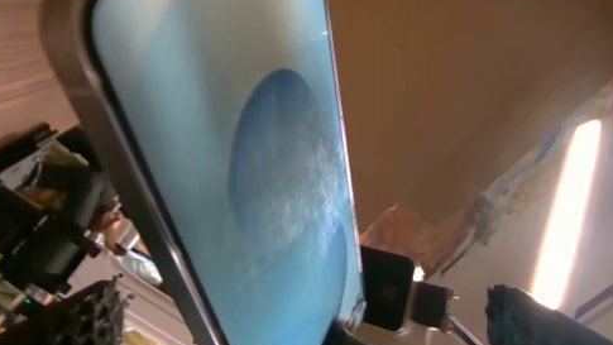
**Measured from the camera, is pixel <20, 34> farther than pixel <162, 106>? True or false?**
True

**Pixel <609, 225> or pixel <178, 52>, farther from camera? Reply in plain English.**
That would be pixel <609, 225>.

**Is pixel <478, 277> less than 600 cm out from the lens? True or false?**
True

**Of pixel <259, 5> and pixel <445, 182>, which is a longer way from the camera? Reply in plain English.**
pixel <445, 182>

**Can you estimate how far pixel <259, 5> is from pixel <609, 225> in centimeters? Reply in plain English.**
Close to 290.1 cm.

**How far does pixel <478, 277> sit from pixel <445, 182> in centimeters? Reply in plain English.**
My estimate is 208.9 cm.

